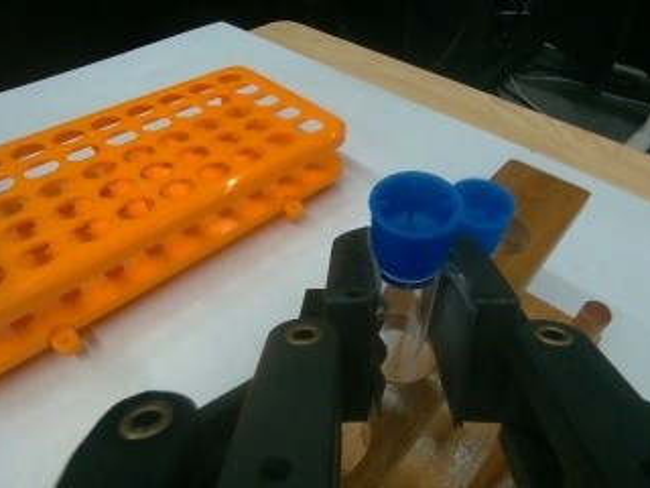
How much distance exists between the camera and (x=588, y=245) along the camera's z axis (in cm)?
25.9

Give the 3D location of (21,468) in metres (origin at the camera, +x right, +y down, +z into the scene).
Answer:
(-0.123, 0.091, 0.189)

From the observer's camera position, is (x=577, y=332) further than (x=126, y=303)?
No

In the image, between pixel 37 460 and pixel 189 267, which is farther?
pixel 189 267

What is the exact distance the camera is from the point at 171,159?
253mm

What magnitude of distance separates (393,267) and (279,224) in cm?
21.2

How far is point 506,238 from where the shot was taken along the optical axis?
14.9 centimetres

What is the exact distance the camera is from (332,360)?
0.212 feet

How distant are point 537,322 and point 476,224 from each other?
0.075ft

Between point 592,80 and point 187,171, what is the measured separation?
5.454 ft

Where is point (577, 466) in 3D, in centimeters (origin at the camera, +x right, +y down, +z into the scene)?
(2.8, 2.5, 4.7)

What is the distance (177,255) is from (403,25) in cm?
140.2

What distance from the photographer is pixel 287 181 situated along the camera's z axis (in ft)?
0.907

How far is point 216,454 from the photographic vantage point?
63 mm

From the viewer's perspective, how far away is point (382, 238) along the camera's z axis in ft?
0.239

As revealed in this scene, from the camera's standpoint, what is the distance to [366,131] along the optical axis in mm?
356

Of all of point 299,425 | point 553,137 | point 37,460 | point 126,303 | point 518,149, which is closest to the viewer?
point 299,425

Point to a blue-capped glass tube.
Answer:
(413, 267)
